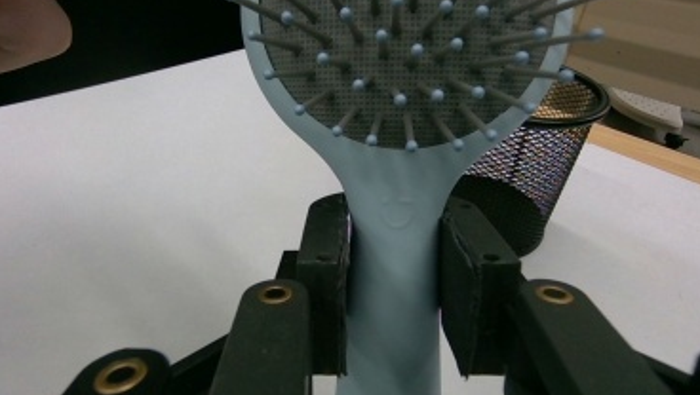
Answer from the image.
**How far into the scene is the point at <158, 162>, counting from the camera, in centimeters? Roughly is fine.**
32 centimeters

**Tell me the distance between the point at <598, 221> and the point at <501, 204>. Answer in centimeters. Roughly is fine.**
10 centimeters

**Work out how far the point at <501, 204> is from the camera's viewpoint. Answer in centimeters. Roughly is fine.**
23 centimeters

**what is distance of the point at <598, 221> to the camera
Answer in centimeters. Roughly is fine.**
28 centimeters

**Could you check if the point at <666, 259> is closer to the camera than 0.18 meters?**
no

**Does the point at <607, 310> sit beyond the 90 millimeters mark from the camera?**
yes

